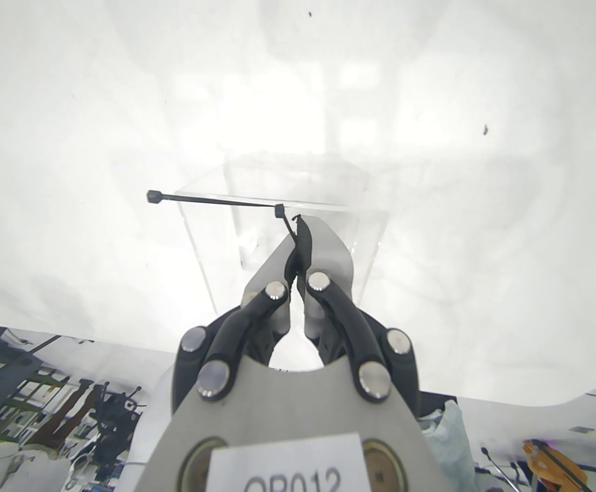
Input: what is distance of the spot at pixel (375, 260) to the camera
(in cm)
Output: Its depth is about 15.0cm.
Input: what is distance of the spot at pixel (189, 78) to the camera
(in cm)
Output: Its depth is about 10.1cm.
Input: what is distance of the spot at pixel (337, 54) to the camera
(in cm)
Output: Its depth is about 8.9cm.
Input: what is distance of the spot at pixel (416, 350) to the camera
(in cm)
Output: Its depth is about 20.7cm.
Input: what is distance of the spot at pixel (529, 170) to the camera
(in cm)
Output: Its depth is about 10.4cm.
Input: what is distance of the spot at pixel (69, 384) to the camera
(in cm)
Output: Its depth is about 308.0cm.
